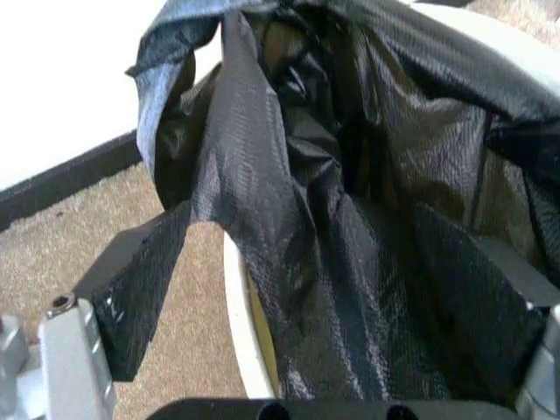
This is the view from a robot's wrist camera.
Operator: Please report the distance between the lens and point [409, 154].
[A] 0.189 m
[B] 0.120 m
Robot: [B] 0.120 m
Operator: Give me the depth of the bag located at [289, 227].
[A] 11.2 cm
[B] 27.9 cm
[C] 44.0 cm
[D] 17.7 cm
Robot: [A] 11.2 cm
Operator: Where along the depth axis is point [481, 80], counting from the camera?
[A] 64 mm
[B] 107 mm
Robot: [B] 107 mm
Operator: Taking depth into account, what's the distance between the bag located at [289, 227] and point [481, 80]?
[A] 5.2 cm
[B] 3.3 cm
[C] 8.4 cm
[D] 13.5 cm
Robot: [C] 8.4 cm
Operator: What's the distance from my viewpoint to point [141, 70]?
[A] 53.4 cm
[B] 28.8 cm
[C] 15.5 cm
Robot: [C] 15.5 cm
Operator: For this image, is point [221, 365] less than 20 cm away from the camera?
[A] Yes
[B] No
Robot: [B] No
